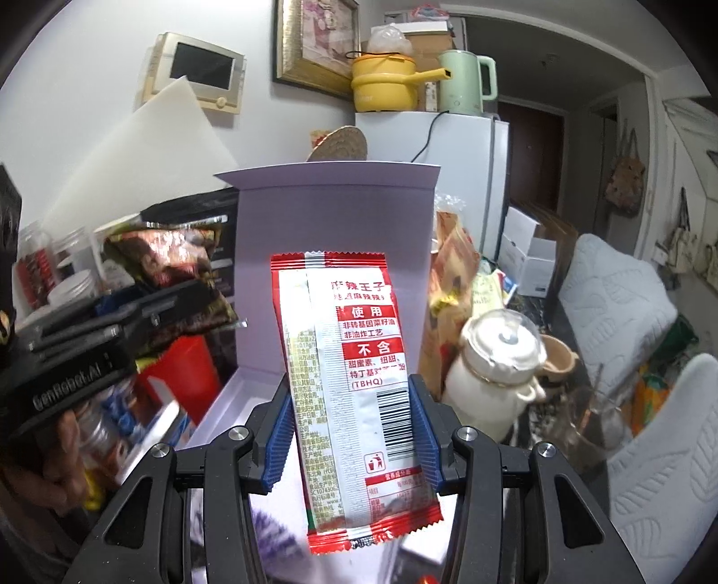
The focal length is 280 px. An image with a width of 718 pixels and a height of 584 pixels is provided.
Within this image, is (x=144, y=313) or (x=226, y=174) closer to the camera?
(x=144, y=313)

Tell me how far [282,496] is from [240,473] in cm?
23.6

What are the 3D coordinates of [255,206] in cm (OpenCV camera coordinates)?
(-11.3, -11.6, 29.1)

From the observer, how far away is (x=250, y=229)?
0.30 m

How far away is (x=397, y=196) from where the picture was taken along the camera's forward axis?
0.26 metres

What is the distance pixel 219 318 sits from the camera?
0.525ft

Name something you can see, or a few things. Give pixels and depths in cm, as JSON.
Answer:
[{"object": "flat red-and-white sachet", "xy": [350, 386], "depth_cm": 10.5}, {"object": "yellow pot", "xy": [385, 81], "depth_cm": 64.2}, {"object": "white lidded ceramic jar", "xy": [493, 377], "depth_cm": 22.3}, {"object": "tan bag", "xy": [453, 279], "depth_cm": 26.2}, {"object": "pale green kettle", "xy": [466, 81], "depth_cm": 59.9}, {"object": "white refrigerator", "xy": [466, 179], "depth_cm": 75.5}]

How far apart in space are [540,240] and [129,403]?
801 millimetres

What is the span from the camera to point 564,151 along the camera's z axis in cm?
223.2

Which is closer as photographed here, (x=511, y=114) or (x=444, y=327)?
(x=444, y=327)

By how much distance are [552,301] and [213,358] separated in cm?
76.9

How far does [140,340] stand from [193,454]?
0.06m

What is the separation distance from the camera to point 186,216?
0.935 feet

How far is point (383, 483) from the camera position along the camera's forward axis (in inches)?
3.65

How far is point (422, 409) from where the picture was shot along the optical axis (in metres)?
0.09

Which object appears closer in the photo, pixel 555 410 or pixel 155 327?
pixel 155 327

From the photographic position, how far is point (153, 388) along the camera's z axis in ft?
0.77

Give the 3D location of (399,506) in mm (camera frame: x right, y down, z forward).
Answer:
(19, 82, 91)
